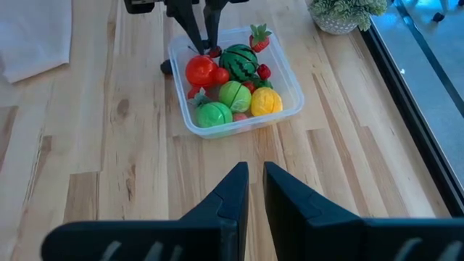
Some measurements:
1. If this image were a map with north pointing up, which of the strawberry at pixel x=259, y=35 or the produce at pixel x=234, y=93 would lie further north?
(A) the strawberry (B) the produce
A
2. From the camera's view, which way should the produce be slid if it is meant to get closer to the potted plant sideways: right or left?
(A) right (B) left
A
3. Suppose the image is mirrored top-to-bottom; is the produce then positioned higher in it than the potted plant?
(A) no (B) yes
B
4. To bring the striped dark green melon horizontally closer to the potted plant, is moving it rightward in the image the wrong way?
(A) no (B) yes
A
